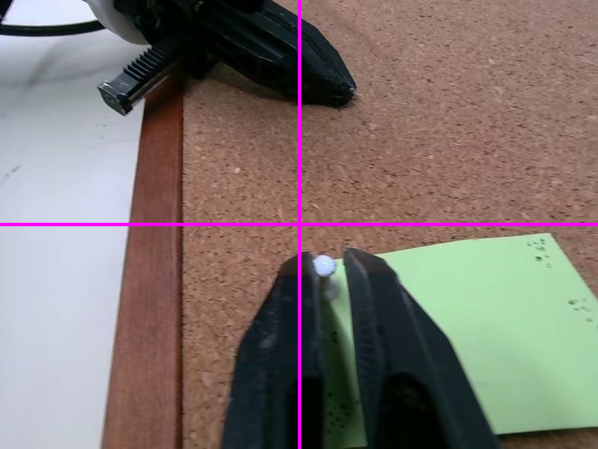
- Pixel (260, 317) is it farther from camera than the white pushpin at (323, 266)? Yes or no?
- No.
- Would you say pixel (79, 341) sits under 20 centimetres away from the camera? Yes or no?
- Yes.
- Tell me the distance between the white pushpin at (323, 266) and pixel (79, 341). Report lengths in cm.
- ~8.9 centimetres.
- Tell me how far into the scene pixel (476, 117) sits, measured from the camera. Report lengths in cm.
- ~14.9 centimetres.
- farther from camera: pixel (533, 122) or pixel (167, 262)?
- Pixel (533, 122).
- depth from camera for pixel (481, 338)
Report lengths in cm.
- ~9.3 centimetres.
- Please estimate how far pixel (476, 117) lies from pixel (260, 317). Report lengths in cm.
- ~12.7 centimetres.
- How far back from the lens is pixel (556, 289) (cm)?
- ~9.9 centimetres.
